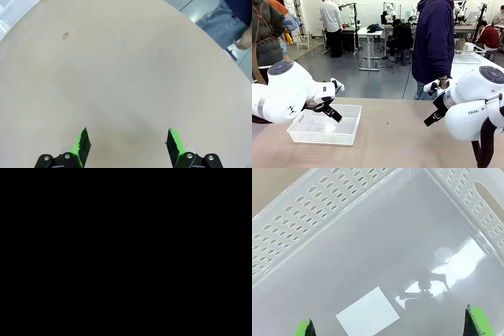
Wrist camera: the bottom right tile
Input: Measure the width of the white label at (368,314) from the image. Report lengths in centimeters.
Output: 5.2 centimeters
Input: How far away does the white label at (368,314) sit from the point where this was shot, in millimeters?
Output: 255 millimeters
